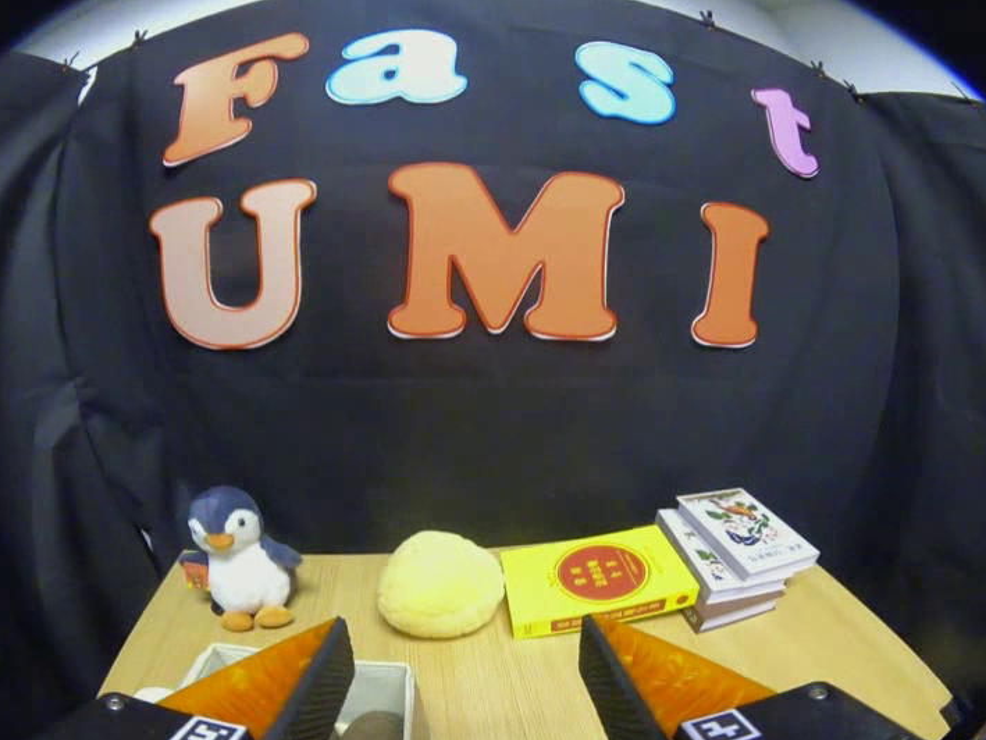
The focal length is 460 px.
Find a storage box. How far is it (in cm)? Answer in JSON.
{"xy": [383, 687], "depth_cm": 34.5}
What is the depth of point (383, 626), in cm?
58.1
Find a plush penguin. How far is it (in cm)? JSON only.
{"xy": [248, 562], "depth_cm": 54.5}
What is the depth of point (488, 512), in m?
0.84
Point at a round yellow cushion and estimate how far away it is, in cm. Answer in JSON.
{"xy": [445, 576], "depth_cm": 54.2}
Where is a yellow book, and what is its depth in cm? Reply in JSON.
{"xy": [612, 576], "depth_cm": 61.0}
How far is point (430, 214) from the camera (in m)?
0.62
